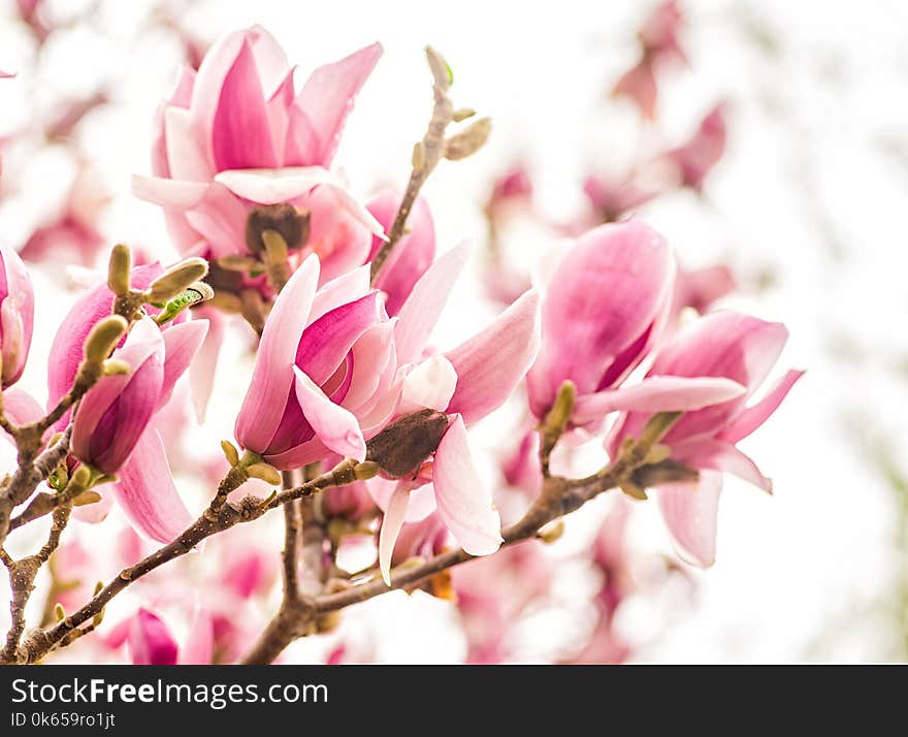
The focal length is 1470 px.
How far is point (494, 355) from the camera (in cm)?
52.5
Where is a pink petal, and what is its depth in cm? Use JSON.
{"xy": [603, 309], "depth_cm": 60.9}
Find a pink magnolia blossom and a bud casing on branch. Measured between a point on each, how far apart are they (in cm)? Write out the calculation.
Pink magnolia blossom: pixel (462, 402), depth ~ 52.5 cm
Bud casing on branch: pixel (408, 443), depth ~ 51.3 cm
Difference across the image ~ 2.4 cm
Depth difference = 52.5 - 51.3 = 1.2 cm
Total distance = sqrt(difference across the image**2 + depth difference**2) = sqrt(2.4**2 + 1.2**2) = 2.7 cm
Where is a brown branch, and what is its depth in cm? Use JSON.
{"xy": [422, 156], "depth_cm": 60.3}
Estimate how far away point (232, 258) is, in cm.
61.0
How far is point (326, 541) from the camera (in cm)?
71.3
